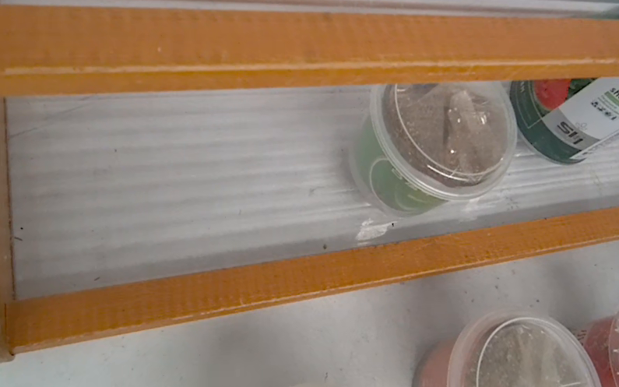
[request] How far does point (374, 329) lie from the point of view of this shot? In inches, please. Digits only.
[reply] 11.7
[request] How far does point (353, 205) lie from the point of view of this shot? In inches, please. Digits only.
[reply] 12.3
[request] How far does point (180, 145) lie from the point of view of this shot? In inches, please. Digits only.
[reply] 11.3
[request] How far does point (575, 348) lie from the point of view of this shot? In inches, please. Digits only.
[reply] 10.5
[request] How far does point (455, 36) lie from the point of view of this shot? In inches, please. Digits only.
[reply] 6.4
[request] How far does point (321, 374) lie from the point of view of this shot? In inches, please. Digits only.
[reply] 11.1
